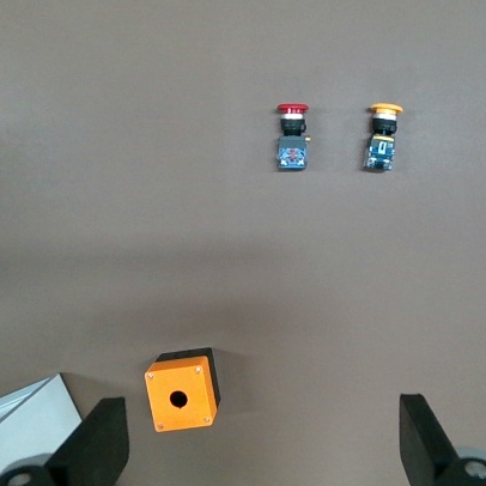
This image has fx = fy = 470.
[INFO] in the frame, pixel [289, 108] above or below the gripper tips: Above
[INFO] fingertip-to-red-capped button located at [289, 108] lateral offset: Right by 0.9 centimeters
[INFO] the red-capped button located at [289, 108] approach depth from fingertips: 40.9 centimeters
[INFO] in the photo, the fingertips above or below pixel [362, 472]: Above
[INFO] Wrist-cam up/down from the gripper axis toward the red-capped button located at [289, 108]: Up
